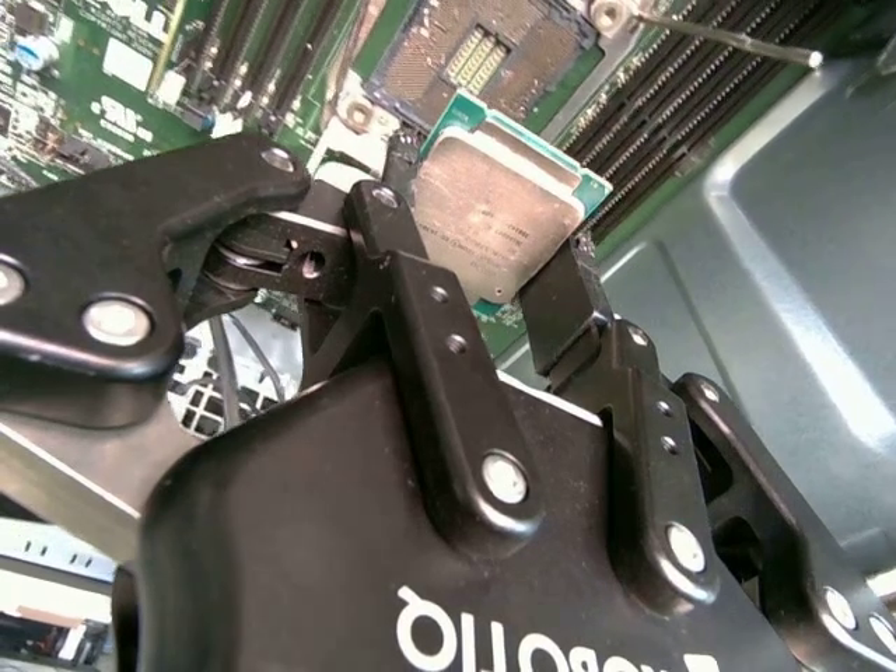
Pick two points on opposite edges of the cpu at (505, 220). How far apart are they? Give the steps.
Physical span ≈ 4.4 cm
Edges: (420, 165), (554, 252)
Span in the image = sqrt((554 - 420)^2 + (252 - 165)^2) = 160 px
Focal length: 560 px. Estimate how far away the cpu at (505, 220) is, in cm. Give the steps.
Depth = focal length * physical span / span in the image = 560 * 4.4 / 160 = 15.4 cm
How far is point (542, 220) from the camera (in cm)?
14.8
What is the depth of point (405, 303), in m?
0.088
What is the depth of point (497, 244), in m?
0.151
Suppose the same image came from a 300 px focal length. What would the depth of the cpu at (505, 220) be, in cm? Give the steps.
Depth = focal length * physical span / span in the image = 300 * 4.4 / 160 = 8.2 cm
